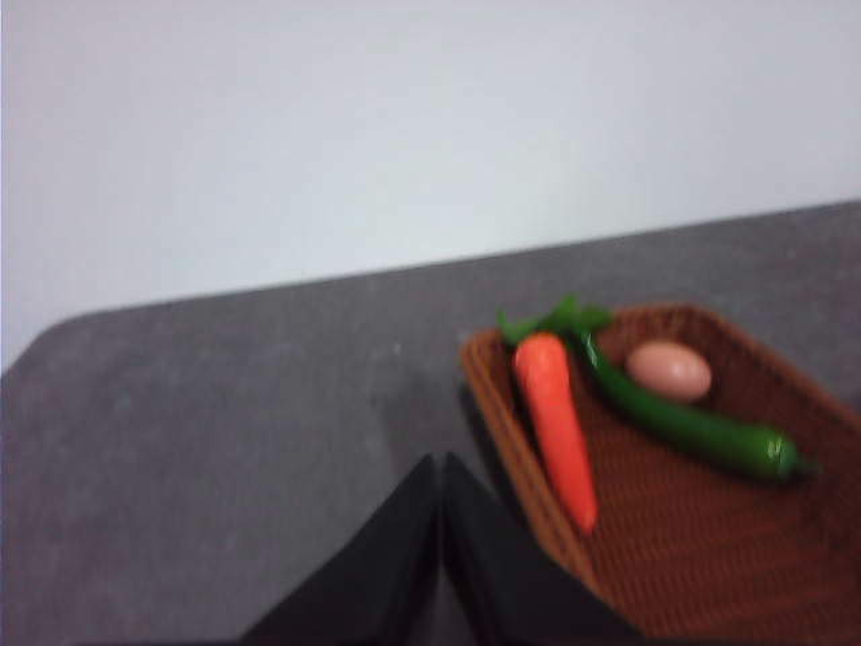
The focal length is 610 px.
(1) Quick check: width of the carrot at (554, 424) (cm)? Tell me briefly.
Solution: The width of the carrot at (554, 424) is 2.8 cm.
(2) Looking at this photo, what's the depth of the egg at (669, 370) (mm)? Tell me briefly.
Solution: The depth of the egg at (669, 370) is 428 mm.
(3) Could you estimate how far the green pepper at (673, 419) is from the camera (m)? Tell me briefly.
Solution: The green pepper at (673, 419) has a depth from the camera of 0.399 m.
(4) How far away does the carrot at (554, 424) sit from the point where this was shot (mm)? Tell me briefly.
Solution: In this image, the depth of the carrot at (554, 424) is roughly 385 mm.
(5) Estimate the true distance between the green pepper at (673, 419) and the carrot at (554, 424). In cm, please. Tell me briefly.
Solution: Between the green pepper at (673, 419) and the carrot at (554, 424), the distance is 8.1 cm.
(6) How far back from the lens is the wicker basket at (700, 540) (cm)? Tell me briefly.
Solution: Relative to the camera, the wicker basket at (700, 540) sits at a depth of 34.2 cm.
